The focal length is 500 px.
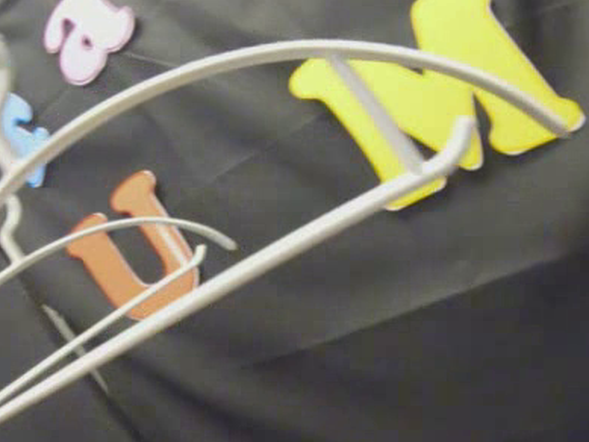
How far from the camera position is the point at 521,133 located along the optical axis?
659mm

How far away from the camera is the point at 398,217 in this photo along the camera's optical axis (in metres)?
0.747

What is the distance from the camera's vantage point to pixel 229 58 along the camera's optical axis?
18.0 centimetres

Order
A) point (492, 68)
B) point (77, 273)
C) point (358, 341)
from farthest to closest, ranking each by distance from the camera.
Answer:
point (77, 273) → point (358, 341) → point (492, 68)

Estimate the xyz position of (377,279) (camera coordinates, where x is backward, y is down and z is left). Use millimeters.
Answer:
(-774, 102, -135)

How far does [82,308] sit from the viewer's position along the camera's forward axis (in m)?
0.989

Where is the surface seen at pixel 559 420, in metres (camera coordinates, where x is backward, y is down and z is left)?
(-0.712, 0.357, -0.491)

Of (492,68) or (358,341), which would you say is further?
(358,341)

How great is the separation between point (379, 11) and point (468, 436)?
2.722ft

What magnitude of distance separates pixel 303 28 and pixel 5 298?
86.5 cm

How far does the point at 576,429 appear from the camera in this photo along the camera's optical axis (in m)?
0.707

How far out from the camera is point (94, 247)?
946 millimetres

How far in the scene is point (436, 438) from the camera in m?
0.792

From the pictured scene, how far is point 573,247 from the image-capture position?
26.07 inches

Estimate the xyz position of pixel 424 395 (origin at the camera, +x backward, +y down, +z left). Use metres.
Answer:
(-0.784, 0.333, -0.238)

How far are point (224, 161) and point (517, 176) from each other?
46.4 cm

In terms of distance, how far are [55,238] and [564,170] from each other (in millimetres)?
983

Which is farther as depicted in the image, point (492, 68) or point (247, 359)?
point (247, 359)

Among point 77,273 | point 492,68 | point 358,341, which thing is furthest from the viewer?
point 77,273

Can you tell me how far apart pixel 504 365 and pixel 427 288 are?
7.91 inches

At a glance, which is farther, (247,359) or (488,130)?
(247,359)

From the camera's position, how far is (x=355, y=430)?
0.839 m

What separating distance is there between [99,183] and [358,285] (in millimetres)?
542
